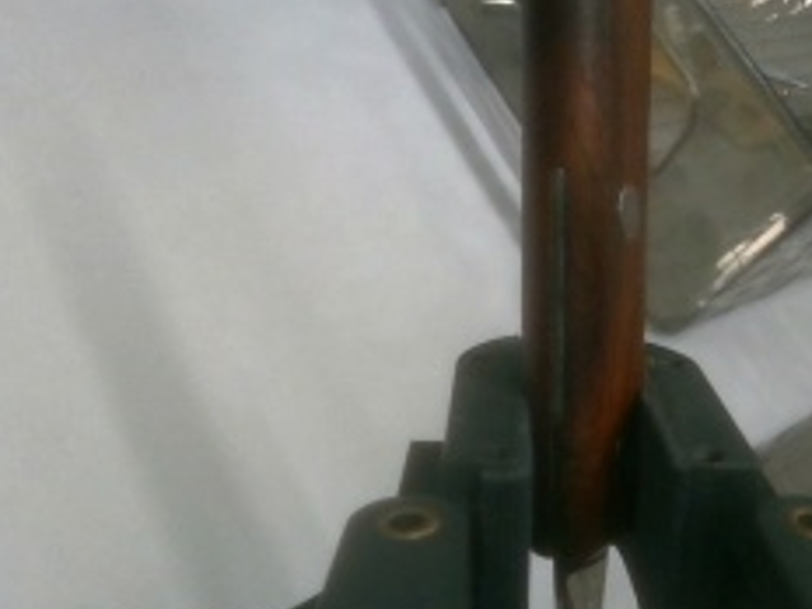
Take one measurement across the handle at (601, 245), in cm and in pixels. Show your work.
Physical size ≈ 1.3 cm
Endpoints: (523, 245), (645, 245)
Size in pixels = 645 - 523 = 122 px
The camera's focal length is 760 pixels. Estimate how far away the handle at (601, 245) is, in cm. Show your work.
Depth = focal length * physical size / size in pixels = 760 * 1.3 / 122 = 8.1 cm
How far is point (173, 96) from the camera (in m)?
0.201
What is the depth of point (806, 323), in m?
0.252
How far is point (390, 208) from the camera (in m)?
0.211
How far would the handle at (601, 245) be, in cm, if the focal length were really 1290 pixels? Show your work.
Depth = focal length * physical size / size in pixels = 1290 * 1.3 / 122 = 13.7 cm
